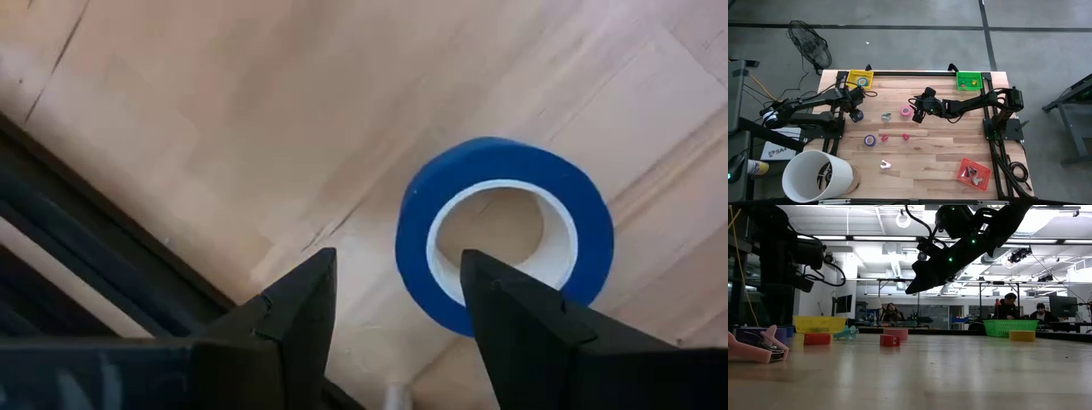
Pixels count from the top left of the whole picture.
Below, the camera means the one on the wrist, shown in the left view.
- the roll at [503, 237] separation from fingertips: 0.05 m
